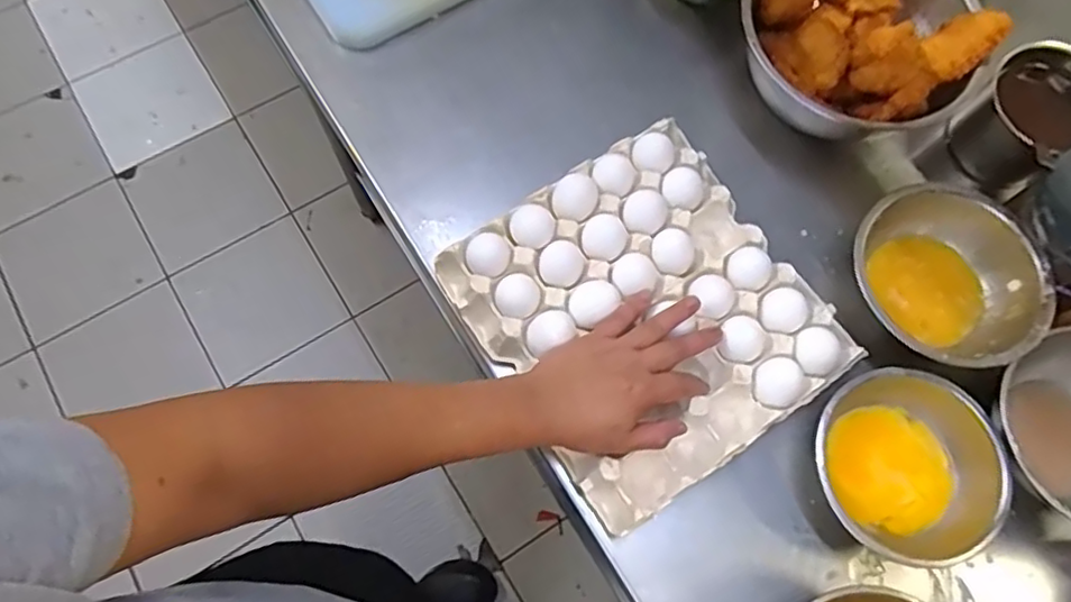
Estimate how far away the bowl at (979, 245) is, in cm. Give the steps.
Edge pixels: (854, 275), (1052, 275)
Real span ≈ 18.3 cm
Span in pixels = 1052 - 854 = 198 px
Focal length ≈ 690 px
Distance = focal length × real span / span in pixels = 690 × 18.3 / 198 = 63.8 cm
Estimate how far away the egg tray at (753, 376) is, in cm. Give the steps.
Edge pixels: (541, 188), (730, 462)
Real span ≈ 30.6 cm
Span in pixels = √((730 - 541)² + (462 - 188)²) = 333 px
Distance = focal length × real span / span in pixels = 690 × 30.6 / 333 = 63.4 cm
